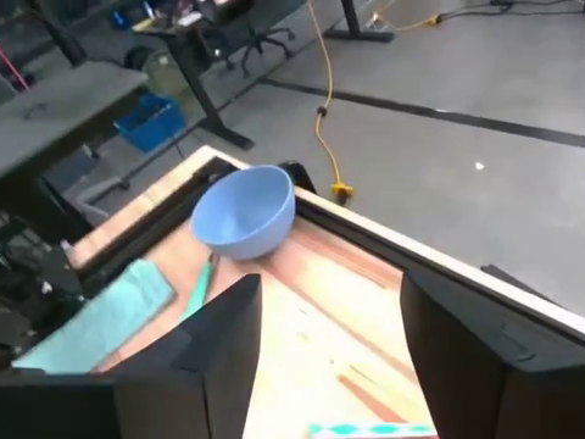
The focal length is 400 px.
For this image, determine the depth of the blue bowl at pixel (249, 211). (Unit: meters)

0.608 m

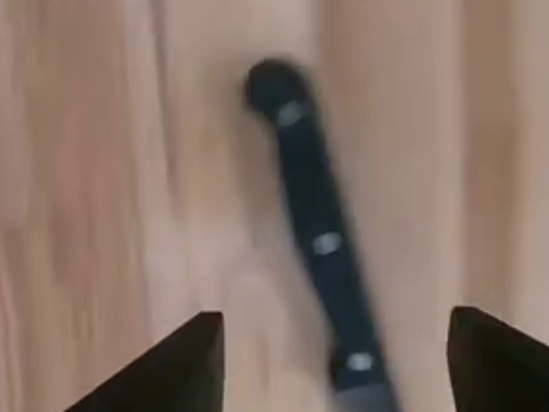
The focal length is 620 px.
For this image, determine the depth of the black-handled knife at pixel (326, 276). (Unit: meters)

0.196 m

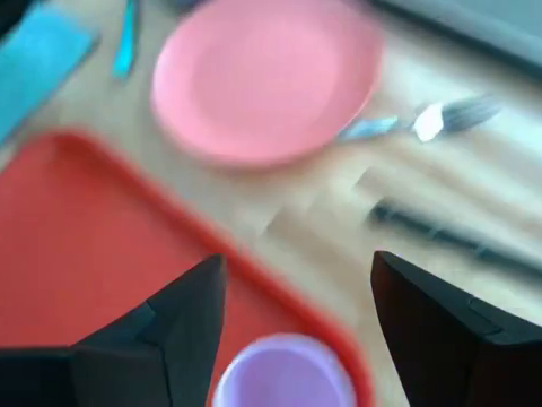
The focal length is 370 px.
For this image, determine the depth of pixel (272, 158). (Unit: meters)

0.375 m

